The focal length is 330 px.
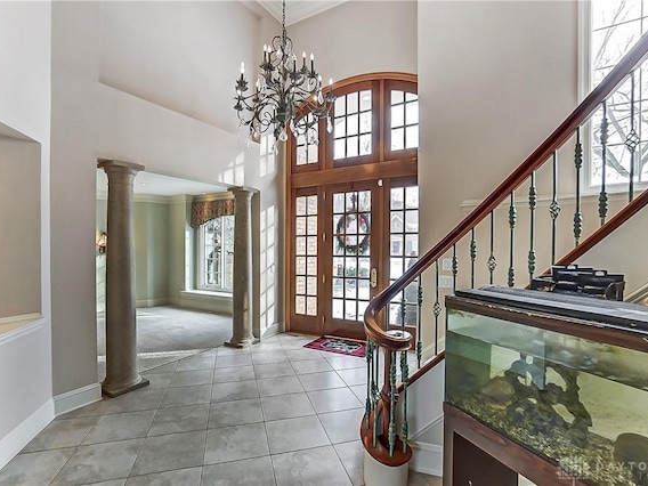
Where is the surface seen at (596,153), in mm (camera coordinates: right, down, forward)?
(2383, -786, 2909)

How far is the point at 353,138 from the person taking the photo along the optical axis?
17.3 ft

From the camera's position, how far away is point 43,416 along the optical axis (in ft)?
8.83

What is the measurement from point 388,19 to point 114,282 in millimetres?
4945

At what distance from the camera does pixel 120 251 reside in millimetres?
3339

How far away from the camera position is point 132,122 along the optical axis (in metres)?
3.41

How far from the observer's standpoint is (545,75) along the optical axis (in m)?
3.05

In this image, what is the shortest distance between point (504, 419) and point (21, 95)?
372 cm

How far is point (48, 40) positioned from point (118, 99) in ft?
2.14

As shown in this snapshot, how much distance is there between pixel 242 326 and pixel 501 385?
4.01m

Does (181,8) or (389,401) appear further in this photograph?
(181,8)

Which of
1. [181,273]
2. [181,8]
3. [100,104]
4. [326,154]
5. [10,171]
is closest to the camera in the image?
[10,171]

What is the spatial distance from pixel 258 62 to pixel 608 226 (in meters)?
5.23

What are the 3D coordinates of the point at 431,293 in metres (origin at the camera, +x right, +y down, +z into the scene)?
(1.18, 0.56, 3.60)

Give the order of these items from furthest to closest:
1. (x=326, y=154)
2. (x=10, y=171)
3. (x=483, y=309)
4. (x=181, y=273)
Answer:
(x=181, y=273)
(x=326, y=154)
(x=10, y=171)
(x=483, y=309)

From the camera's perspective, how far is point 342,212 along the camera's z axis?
5.34 meters

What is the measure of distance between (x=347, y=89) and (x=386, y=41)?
2.82 ft

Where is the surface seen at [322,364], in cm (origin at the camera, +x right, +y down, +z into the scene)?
(-2, 155, 417)

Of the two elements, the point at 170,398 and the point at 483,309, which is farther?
the point at 170,398

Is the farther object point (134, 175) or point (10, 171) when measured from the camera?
point (134, 175)

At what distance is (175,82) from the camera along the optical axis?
4087 millimetres

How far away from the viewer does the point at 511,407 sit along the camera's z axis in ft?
4.53

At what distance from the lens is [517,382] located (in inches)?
54.2
